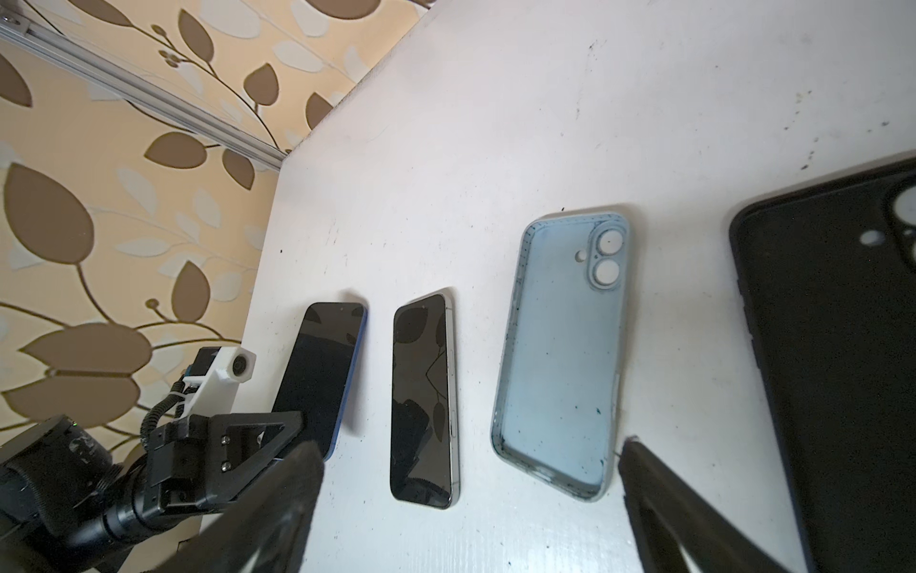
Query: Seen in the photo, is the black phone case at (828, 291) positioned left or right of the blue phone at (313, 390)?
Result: Right
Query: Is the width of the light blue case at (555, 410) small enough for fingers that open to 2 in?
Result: No
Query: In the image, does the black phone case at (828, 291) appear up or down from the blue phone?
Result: Up
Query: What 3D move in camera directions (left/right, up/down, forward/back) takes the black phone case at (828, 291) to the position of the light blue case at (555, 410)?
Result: 3.7 in to the left, 2.8 in down and 2.5 in forward
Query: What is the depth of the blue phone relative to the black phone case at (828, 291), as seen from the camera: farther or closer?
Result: Farther
